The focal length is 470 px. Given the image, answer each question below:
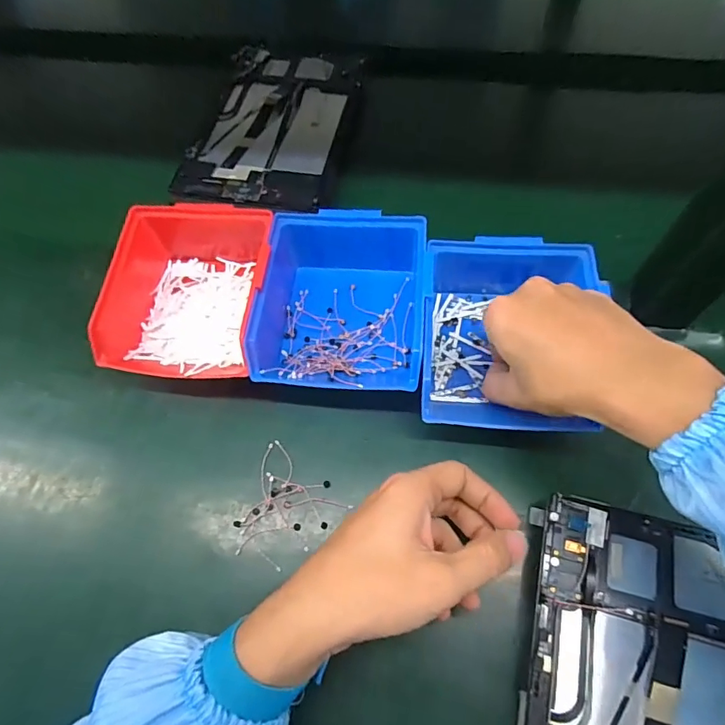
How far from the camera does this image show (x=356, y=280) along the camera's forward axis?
0.41 m

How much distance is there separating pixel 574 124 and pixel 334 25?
2.455 ft

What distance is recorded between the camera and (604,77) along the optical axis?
86.6 centimetres

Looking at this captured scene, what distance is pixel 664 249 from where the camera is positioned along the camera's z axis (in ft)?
1.12

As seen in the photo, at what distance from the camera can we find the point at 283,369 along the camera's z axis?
35.3 centimetres

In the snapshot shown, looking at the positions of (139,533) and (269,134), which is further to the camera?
(269,134)

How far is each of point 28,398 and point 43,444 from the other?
4.1 centimetres

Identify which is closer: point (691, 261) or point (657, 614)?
point (657, 614)

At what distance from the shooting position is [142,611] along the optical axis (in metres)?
0.32

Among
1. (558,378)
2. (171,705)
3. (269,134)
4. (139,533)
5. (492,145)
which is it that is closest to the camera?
(171,705)

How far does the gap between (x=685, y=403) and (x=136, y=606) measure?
0.35 metres

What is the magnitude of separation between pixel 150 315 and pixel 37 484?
0.502 feet

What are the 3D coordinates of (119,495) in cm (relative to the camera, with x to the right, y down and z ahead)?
(-18.2, 9.9, 35.1)

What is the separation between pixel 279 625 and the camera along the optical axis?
0.22 metres

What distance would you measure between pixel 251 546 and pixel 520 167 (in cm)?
102.3

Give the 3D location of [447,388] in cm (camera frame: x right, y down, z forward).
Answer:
(6.7, 2.0, 36.9)

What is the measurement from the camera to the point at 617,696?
0.849 feet

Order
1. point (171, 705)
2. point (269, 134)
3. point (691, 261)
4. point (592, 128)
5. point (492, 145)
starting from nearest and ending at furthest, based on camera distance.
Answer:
point (171, 705), point (691, 261), point (269, 134), point (592, 128), point (492, 145)

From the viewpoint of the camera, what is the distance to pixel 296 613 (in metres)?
0.22

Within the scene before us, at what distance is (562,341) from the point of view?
0.867ft

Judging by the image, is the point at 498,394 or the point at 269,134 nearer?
the point at 498,394

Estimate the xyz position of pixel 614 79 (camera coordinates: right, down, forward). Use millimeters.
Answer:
(459, -517, 859)

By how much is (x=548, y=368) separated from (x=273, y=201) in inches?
11.84
